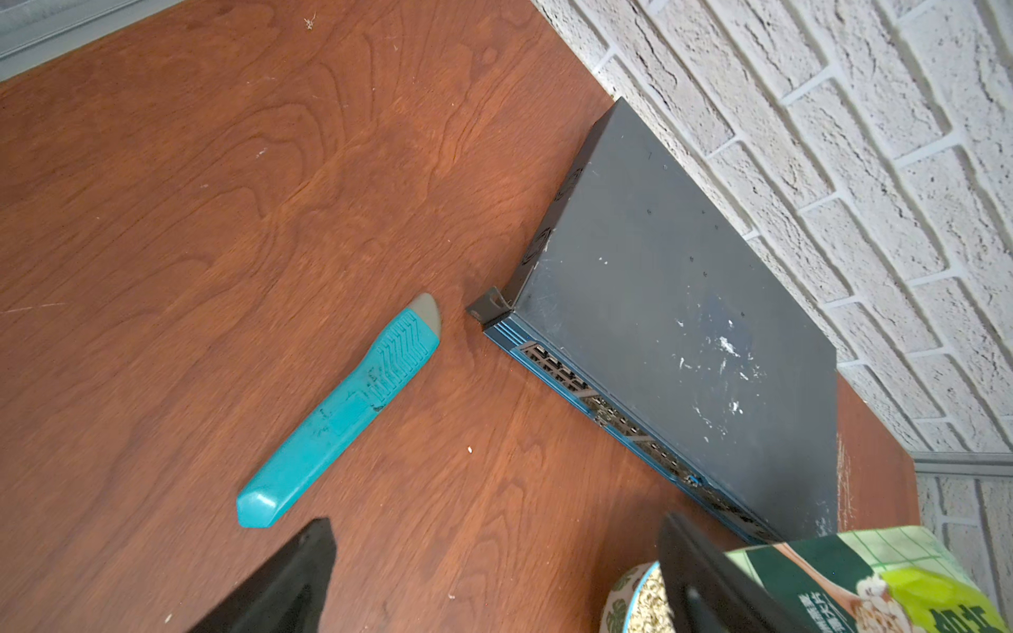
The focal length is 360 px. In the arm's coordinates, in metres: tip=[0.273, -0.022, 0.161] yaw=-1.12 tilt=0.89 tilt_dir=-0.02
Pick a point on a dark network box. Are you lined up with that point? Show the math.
Dark network box: at (641, 308)
Going straight down, the gripper lands at: (380, 479)
Offset right in the picture ≈ 0.202 m
Offset up in the picture ≈ 0.126 m
Picture right, in the arm's axes = (cos(yaw), sin(yaw)) = (cos(-1.12), sin(-1.12)) = (0.436, -0.900)
Picture up, in the arm's axes = (-sin(yaw), cos(yaw)) = (0.900, 0.436)
Move = offset right * picture right + offset up * picture up = 0.202 * (0.436, -0.900) + 0.126 * (0.900, 0.436) = (0.201, -0.127) m
Target = tip + move = (0.273, -0.022) + (0.201, -0.127) = (0.474, -0.149) m
Length of the move = sqrt(0.201^2 + (-0.127)^2) = 0.238 m
Lined up (within 0.02 m)? 0.238 >= 0.02, so no
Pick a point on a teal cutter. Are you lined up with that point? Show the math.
Teal cutter: at (406, 344)
Going straight down, the gripper lands at: (380, 479)
Offset right in the picture ≈ 0.006 m
Offset up in the picture ≈ 0.079 m
Picture right, in the arm's axes = (cos(yaw), sin(yaw)) = (cos(-1.12), sin(-1.12)) = (0.436, -0.900)
Picture up, in the arm's axes = (-sin(yaw), cos(yaw)) = (0.900, 0.436)
Move = offset right * picture right + offset up * picture up = 0.006 * (0.436, -0.900) + 0.079 * (0.900, 0.436) = (0.074, 0.029) m
Target = tip + move = (0.273, -0.022) + (0.074, 0.029) = (0.347, 0.007) m
Length of the move = sqrt(0.074^2 + 0.029^2) = 0.079 m
Lined up (within 0.02 m)? 0.079 >= 0.02, so no
